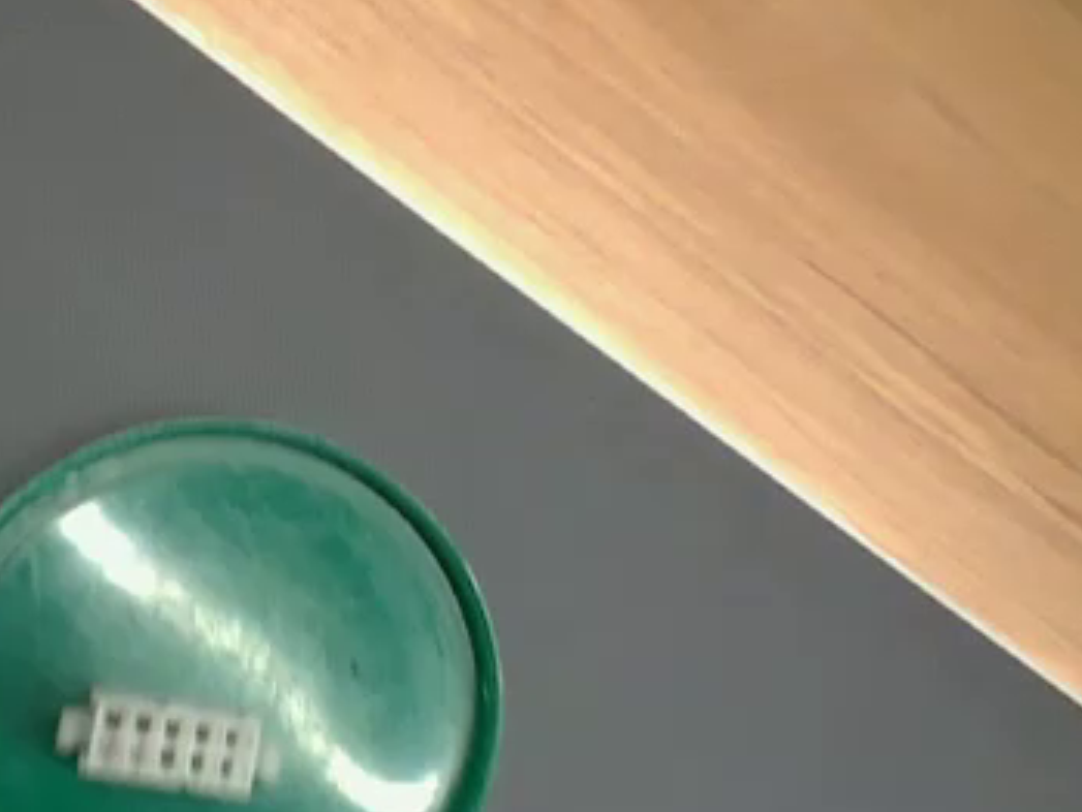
Report the point-to-point distance between the green lid located at (209, 680) and the white terminal located at (131, 742).

Approx. 1.5 centimetres

the white terminal how wide

Approx. 1.4 centimetres

Give me the longest visible dimension of the white terminal.

Approx. 3.3 centimetres

What depth would a depth sensor at the camera report for the green lid?

Approx. 28.9 centimetres

